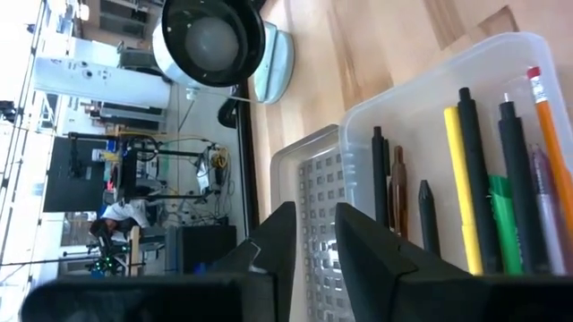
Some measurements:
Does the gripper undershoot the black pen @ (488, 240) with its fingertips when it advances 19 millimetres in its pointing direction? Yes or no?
yes

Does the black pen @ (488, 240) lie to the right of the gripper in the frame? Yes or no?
yes

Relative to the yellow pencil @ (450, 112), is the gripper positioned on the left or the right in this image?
left

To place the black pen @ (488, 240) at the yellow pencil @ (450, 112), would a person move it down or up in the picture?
up

